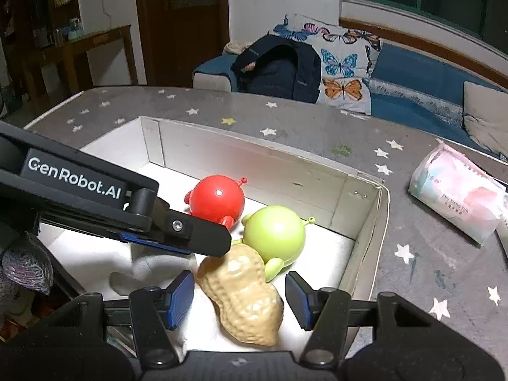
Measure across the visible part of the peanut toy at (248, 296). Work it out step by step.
Actual span ≈ 3.9 cm
Edge pixels: (219, 312), (272, 285)
Apparent span = √((272 - 219)² + (312 - 285)²) = 59 px
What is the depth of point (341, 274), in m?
0.221
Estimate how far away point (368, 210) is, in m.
0.217
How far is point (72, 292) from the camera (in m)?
0.140
